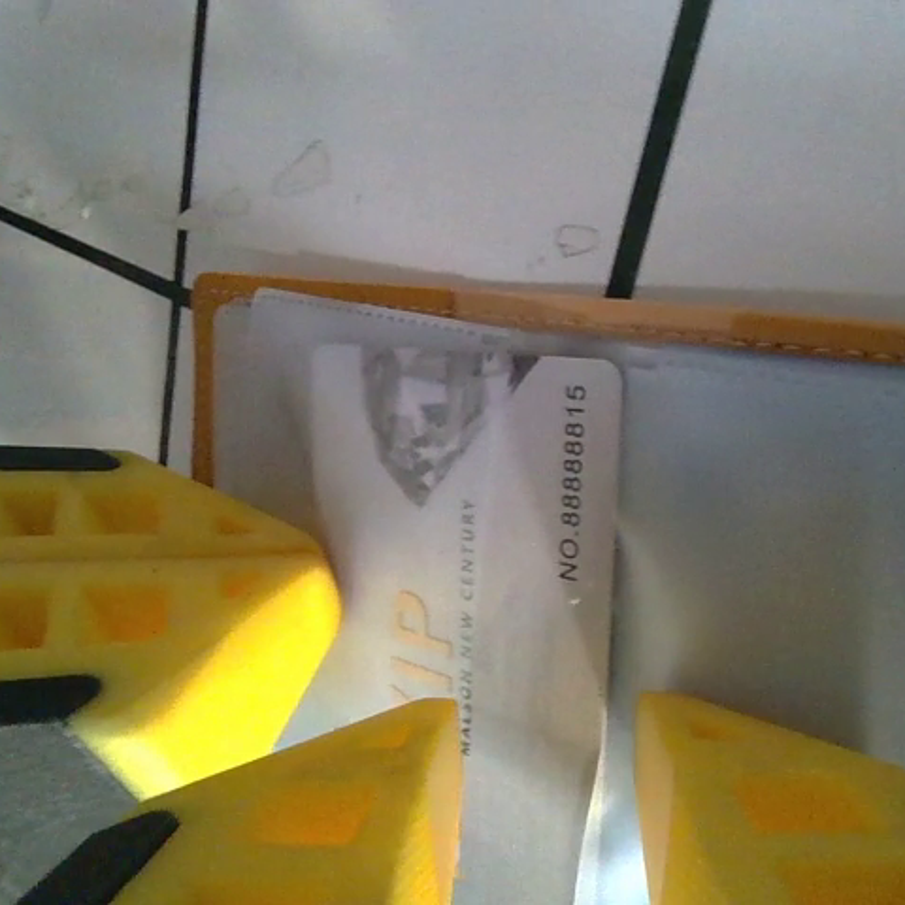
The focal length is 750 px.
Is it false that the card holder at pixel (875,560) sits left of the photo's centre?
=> yes
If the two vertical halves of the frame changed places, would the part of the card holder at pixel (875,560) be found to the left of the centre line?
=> yes
